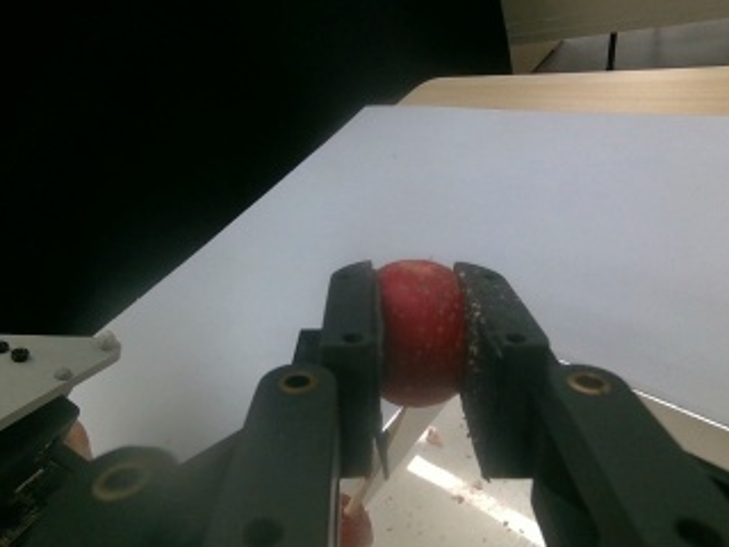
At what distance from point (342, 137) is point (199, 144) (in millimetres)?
498

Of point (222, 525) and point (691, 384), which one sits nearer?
point (222, 525)

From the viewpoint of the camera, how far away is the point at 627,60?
4.571 ft

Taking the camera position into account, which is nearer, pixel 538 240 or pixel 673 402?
pixel 673 402

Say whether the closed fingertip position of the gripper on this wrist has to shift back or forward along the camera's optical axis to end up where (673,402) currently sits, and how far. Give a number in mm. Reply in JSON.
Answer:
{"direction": "forward", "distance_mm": 96}

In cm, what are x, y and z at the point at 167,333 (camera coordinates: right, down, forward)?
(-16.5, 5.1, 41.6)

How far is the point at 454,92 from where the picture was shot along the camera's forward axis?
1.891 feet

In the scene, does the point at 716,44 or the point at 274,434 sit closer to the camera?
the point at 274,434

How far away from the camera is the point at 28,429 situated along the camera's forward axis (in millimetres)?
142

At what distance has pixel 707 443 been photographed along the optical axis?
0.18 m

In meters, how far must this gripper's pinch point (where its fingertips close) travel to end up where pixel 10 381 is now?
0.11

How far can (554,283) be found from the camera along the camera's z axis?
0.28 meters

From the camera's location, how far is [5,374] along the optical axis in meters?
0.14

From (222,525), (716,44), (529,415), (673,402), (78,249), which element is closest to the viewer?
(222,525)

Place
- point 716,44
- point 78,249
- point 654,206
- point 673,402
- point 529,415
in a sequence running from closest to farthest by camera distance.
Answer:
point 529,415
point 673,402
point 654,206
point 78,249
point 716,44

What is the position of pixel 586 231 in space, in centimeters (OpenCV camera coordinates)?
(13.5, -2.6, 30.0)

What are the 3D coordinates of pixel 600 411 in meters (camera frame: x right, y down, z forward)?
(0.031, 0.018, 0.064)

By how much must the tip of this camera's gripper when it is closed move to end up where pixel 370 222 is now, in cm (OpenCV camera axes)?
(-0.5, -4.9, 29.8)

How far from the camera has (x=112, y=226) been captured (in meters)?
0.92

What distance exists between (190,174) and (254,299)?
2.128 feet

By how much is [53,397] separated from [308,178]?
0.41m

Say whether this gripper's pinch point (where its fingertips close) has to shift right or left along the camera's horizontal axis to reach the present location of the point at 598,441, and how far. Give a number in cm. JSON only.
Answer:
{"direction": "right", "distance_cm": 1.8}

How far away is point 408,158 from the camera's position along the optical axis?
0.46m

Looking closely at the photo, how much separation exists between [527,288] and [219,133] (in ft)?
2.70

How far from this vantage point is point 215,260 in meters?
0.47

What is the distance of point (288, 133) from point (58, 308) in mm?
553
